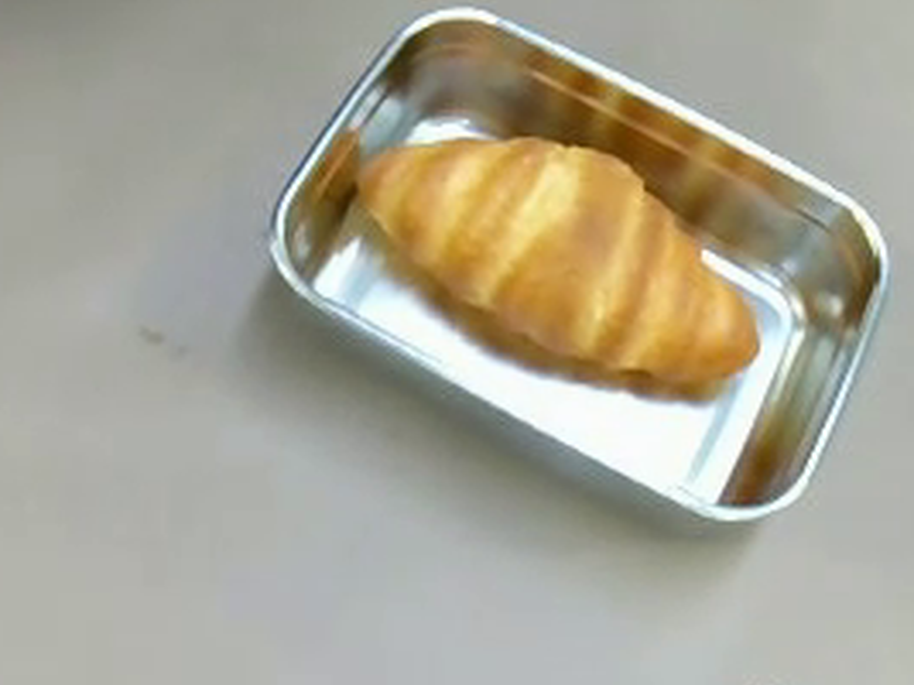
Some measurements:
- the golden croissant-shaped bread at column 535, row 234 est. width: 7 cm
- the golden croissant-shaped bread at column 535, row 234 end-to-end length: 14 cm
